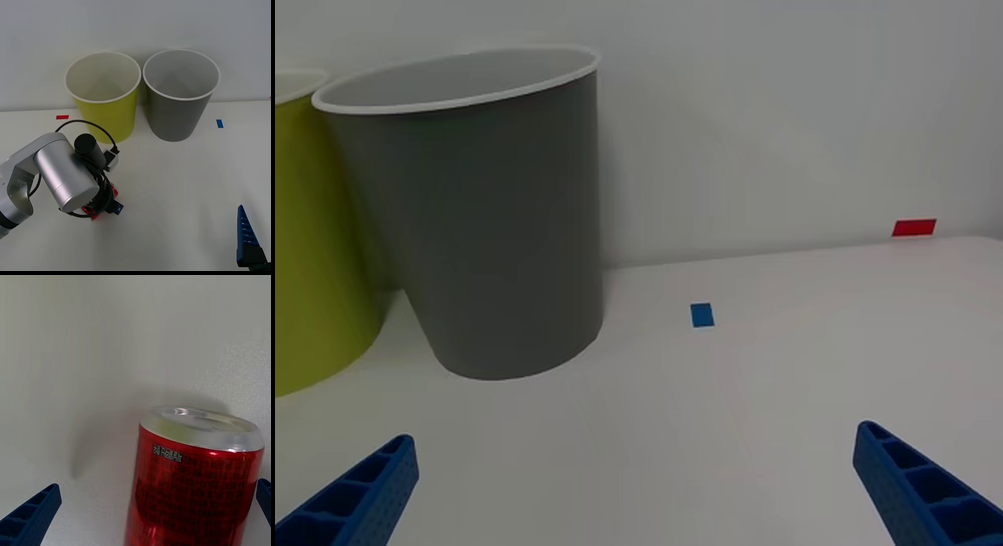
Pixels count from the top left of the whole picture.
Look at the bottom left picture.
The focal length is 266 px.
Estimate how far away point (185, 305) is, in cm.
12.9
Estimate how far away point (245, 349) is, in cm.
13.1
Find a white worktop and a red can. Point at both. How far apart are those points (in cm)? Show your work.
White worktop: at (203, 297), depth ~ 12.8 cm
Red can: at (189, 521), depth ~ 9.5 cm
Offset in the image plane ~ 9.6 cm
Depth offset = 12.8 - 9.5 = 3.3 cm
Straight-line distance = sqrt(offset in the image plane**2 + depth offset**2) = sqrt(9.6**2 + 3.3**2) = 10.2 cm
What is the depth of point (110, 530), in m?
0.15
